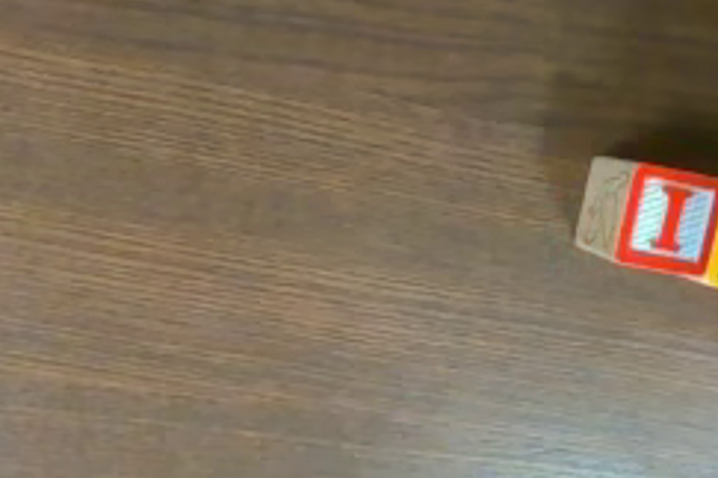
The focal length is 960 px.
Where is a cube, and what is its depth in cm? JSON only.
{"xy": [654, 208], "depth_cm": 27.7}
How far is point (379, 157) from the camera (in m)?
0.292
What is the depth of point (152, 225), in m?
0.284
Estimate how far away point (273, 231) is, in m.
0.291
